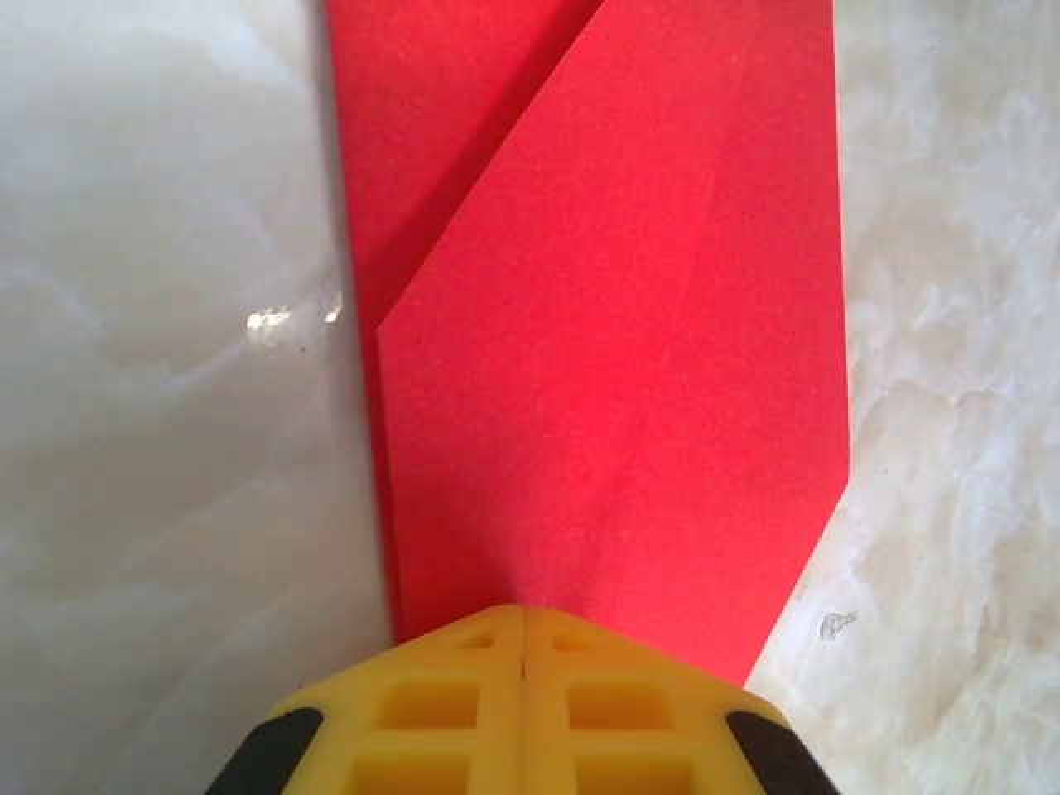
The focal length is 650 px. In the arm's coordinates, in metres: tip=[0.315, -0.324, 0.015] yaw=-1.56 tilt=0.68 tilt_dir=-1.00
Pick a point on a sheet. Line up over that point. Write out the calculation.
Sheet: pixel (611, 333)
Going straight down, the gripper lands at: (516, 634)
Error right in the image ~ 0.015 m
Error up in the image ~ 0.044 m
Image right, in the arm's axes = (cos(yaw), sin(yaw)) = (cos(-1.56), sin(-1.56)) = (0.011, -1.000)
Image up, in the arm's axes = (-sin(yaw), cos(yaw)) = (1.000, 0.011)
Move = error right * image right + error up * image up = 0.015 * (0.011, -1.000) + 0.044 * (1.000, 0.011) = (0.044, -0.015) m
Goal = tip + move = (0.315, -0.324) + (0.044, -0.015) = (0.359, -0.339) m
Length of the move = sqrt(0.044**2 + (-0.015)**2) = 0.046 m
Lined up already (within 0.02 m)? 0.046 >= 0.02, so no
